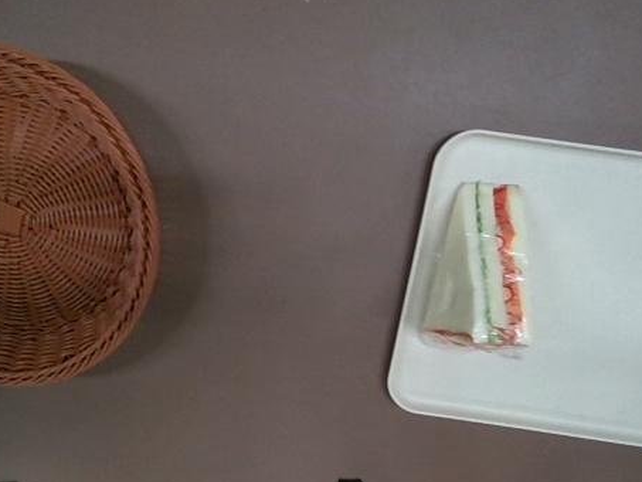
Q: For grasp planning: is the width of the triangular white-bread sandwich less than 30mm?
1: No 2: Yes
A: 1
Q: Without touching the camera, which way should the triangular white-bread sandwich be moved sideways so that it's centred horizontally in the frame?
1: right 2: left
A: 2
